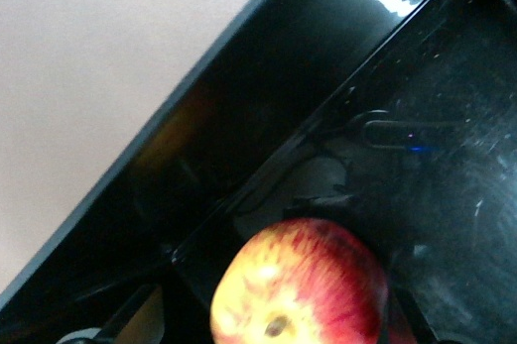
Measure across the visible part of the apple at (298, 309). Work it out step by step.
Actual size ≈ 6.6 cm
Edges: (210, 309), (383, 309)
Size in pixels = 383 − 210 = 173 px
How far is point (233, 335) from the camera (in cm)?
14.2
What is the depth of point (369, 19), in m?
0.148
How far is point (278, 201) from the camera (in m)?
0.204
